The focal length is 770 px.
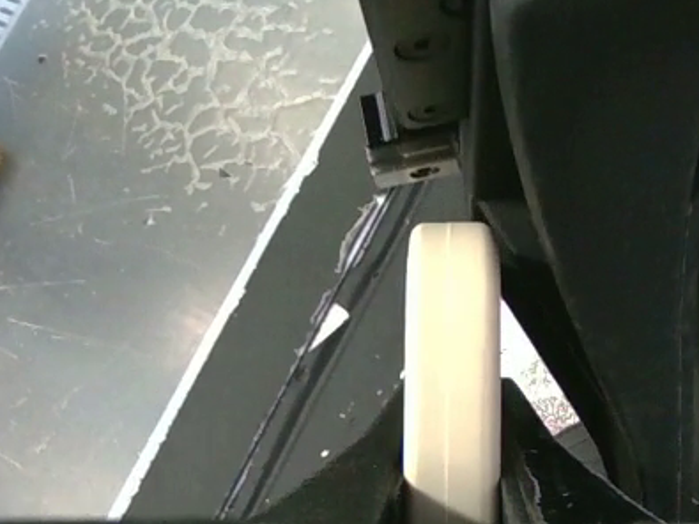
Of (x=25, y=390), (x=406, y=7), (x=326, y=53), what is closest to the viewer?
(x=406, y=7)

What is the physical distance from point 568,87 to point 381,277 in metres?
0.35

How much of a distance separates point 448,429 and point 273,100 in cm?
42.6

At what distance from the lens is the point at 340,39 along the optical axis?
485 millimetres

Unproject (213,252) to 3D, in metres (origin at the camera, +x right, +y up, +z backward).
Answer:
(-0.080, 0.005, -0.479)

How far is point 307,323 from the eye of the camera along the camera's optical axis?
428 millimetres

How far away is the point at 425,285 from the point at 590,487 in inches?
1.24

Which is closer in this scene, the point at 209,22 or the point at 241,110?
the point at 241,110

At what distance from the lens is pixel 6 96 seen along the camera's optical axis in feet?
2.10

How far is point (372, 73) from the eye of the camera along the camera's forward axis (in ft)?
1.52

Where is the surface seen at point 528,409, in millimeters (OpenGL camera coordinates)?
(28, -24, -118)

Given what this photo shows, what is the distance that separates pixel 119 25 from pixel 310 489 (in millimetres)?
566

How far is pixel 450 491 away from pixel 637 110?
4.8 cm

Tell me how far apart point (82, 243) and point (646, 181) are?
0.50 meters

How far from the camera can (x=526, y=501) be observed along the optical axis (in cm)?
8.3

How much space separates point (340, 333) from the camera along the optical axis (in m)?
0.42

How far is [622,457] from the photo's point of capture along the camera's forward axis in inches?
4.90

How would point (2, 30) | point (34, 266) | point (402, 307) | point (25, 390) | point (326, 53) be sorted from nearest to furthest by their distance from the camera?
1. point (402, 307)
2. point (326, 53)
3. point (25, 390)
4. point (34, 266)
5. point (2, 30)

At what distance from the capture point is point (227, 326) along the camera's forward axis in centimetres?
45.4

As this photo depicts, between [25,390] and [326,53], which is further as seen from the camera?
[25,390]

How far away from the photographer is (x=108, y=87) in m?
0.58

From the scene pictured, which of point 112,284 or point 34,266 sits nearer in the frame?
point 112,284

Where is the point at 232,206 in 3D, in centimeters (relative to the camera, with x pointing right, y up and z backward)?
(-6.9, 3.3, -48.3)
